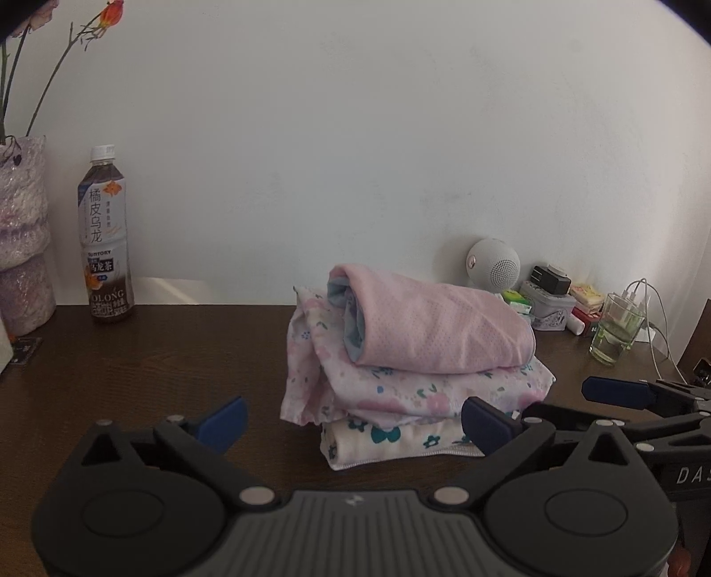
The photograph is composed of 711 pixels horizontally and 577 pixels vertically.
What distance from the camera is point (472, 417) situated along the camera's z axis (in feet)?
0.427

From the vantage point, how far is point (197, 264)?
0.395 metres

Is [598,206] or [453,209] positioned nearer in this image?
[453,209]

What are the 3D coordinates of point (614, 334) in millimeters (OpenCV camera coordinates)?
(441, 22, 435)

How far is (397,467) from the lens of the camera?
24.1cm

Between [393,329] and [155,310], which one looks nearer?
[393,329]

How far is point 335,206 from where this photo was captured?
0.408 meters

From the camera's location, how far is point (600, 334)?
456 millimetres

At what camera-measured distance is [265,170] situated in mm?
360

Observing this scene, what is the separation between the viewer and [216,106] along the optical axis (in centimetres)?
30.1

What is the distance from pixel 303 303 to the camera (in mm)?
230

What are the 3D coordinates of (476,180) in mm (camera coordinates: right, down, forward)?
(179, -209, 435)

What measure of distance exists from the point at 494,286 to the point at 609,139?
43.8cm

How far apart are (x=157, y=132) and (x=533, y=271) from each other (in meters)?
0.628

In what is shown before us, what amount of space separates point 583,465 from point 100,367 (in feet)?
1.233

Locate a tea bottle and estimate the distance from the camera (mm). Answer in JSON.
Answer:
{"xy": [107, 240], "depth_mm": 284}

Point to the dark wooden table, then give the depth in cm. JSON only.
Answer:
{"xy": [156, 364], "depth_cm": 28.9}

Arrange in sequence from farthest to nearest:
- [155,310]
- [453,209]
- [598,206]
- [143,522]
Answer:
[598,206] > [453,209] > [155,310] > [143,522]

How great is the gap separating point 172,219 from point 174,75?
0.187 meters
